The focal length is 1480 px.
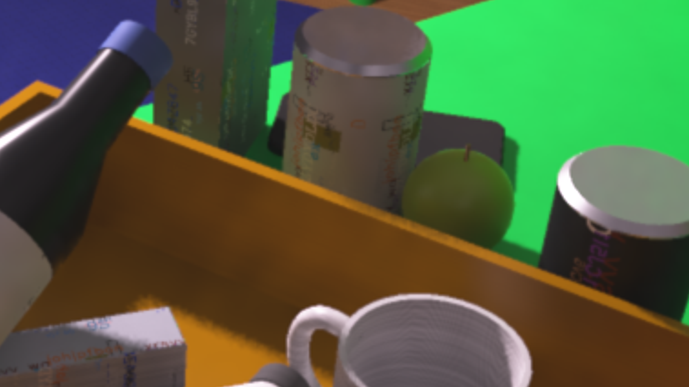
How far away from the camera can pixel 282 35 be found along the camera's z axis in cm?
234.6

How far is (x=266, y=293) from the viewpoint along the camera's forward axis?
77.7 cm

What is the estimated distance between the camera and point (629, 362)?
68.9 centimetres

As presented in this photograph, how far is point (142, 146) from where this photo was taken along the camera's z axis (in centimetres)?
76.8

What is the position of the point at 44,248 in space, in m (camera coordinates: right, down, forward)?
(-0.122, 0.022, 0.596)

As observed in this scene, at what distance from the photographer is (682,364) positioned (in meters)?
0.68

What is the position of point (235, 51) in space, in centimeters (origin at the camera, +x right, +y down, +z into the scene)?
(-6.0, -7.8, 81.6)

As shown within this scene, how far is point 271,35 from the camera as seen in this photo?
884 mm

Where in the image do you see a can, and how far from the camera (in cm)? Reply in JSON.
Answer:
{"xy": [357, 102], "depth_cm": 77.8}

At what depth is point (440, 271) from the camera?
71.5cm

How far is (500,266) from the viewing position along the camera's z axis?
2.288ft
